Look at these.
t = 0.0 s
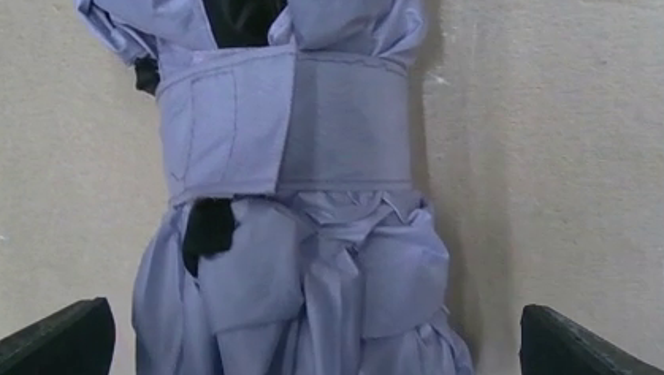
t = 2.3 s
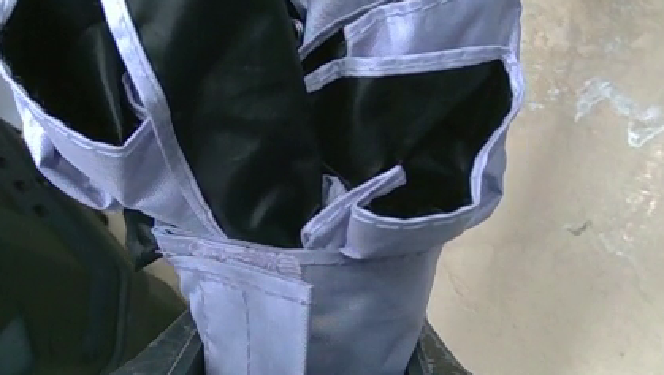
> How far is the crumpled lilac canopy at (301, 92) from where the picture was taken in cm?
8.8 cm.
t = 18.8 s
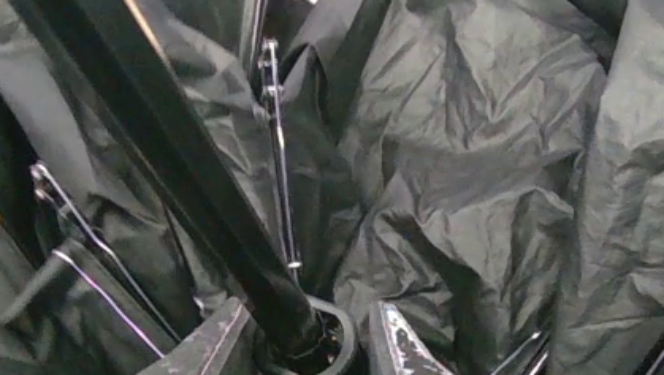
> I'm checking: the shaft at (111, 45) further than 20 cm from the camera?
No.
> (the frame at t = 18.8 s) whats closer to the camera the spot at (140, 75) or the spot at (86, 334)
The spot at (140, 75).
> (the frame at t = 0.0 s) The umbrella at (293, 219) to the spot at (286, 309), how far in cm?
1.8 cm.
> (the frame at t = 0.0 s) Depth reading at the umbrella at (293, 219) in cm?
13.8 cm.
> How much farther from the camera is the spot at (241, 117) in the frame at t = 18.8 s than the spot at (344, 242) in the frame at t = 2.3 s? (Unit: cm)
16.4 cm.
